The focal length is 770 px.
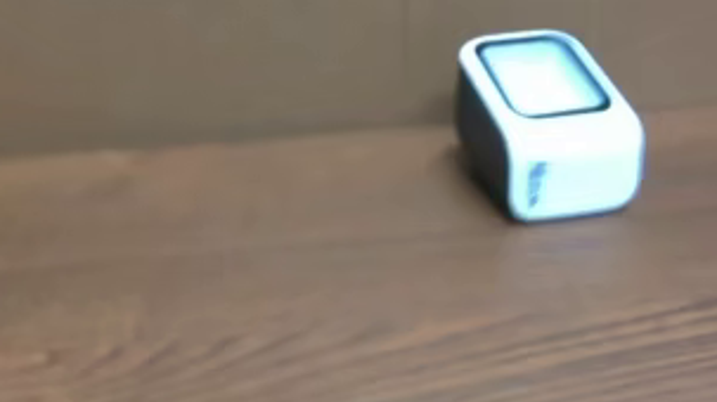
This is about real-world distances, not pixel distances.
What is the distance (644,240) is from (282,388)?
261 mm

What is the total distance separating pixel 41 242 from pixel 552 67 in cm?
36.9

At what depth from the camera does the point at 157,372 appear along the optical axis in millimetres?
387

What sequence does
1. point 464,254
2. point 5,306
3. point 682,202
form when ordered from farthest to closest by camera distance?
point 682,202 → point 464,254 → point 5,306

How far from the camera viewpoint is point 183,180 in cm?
57.0

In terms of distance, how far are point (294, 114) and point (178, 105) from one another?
0.098 m

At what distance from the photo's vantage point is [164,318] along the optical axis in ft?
1.401

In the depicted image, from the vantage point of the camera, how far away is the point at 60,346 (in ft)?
1.312

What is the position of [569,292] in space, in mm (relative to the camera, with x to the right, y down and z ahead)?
(116, 52, 463)

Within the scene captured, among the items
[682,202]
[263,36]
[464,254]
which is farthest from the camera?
[263,36]

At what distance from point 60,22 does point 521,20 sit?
0.370 metres

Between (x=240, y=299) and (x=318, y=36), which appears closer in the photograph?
(x=240, y=299)

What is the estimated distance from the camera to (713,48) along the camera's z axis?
2.261 feet

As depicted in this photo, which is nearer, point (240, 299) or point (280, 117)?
point (240, 299)

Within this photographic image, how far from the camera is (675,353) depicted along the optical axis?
1.376ft

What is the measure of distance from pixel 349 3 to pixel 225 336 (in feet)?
1.022

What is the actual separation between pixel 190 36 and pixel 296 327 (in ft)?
0.946

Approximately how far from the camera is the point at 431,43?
0.643 m

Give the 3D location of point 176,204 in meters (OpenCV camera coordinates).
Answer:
(-0.132, 0.003, 0.540)

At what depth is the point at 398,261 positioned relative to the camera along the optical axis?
0.484 meters

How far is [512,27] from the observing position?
2.125ft

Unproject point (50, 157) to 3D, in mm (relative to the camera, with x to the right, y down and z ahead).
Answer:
(-254, -36, 603)

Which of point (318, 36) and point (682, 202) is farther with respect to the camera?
point (318, 36)
